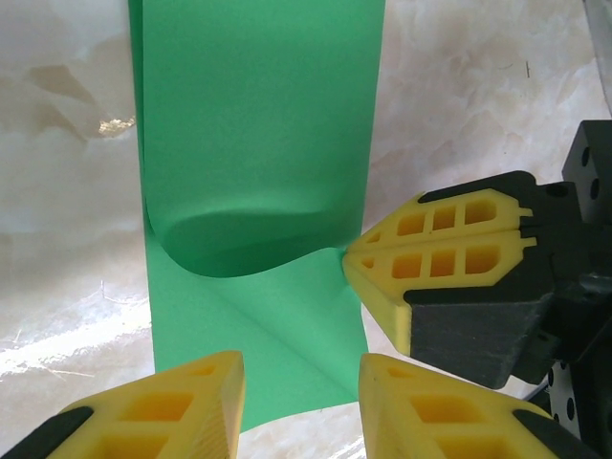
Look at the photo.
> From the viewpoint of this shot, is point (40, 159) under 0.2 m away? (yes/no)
Yes
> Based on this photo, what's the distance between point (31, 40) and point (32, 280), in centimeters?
Around 6.6 cm
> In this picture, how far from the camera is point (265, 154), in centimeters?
Around 14.1 cm
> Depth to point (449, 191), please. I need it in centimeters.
Around 13.4 cm
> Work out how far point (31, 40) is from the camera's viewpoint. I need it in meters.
Around 0.096 m
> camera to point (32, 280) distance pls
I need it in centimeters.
Around 11.0 cm
